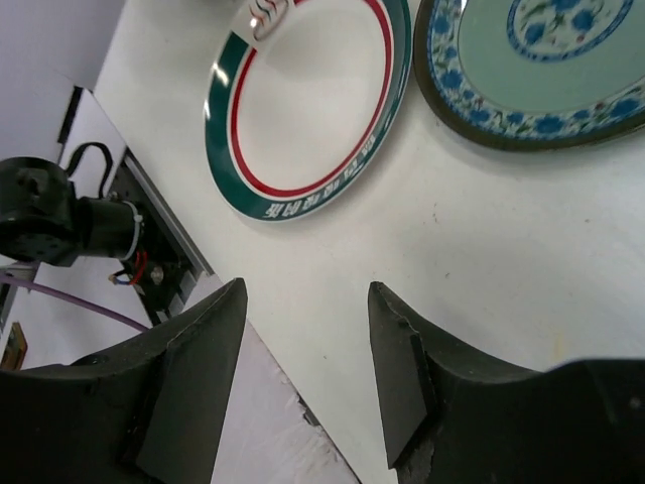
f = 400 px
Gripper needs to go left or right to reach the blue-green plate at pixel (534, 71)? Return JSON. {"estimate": "right"}
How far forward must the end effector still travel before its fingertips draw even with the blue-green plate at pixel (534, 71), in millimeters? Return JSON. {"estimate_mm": 116}
